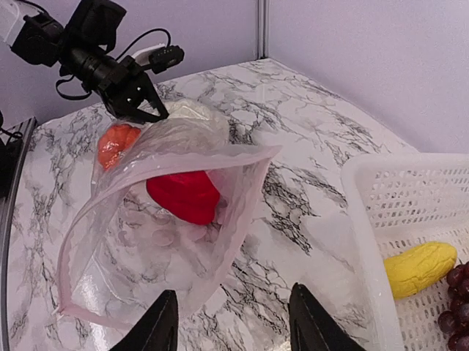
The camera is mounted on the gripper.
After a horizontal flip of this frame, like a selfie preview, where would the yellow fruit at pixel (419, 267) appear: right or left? left
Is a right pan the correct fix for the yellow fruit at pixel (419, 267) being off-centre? yes
